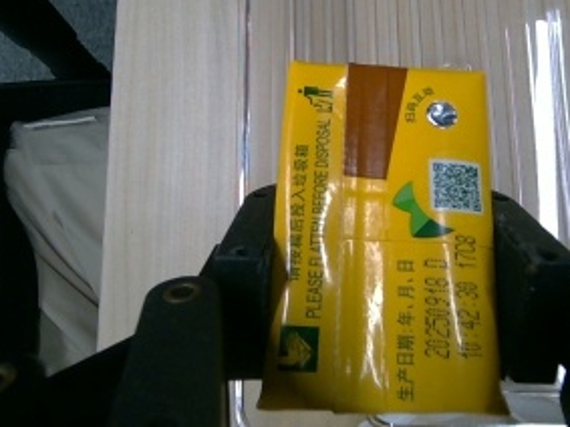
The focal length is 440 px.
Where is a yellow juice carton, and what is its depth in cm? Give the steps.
Position in the image: (383, 343)
Opposite edges: (276, 236), (491, 243)
Apparent size = √((491 - 276)² + (243 - 236)²) = 215 px
Actual size ≈ 4.0 cm
Depth = focal length · actual size / apparent size = 440 · 4.0 / 215 = 8.2 cm
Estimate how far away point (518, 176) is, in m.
0.193
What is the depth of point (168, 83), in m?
0.211
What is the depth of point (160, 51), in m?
0.214
